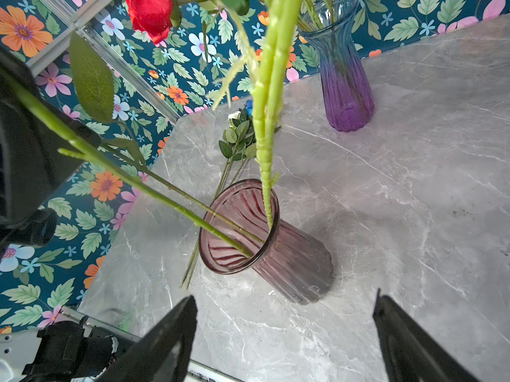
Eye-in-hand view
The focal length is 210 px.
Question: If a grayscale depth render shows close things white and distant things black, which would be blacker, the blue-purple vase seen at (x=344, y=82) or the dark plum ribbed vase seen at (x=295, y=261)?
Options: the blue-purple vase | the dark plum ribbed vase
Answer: the blue-purple vase

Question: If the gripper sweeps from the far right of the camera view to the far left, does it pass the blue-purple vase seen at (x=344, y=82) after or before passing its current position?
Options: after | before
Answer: before

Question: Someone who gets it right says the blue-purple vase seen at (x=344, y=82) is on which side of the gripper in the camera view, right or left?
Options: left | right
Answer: right

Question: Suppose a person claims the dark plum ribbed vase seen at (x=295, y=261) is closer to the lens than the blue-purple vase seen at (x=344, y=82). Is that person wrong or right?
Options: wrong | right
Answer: right

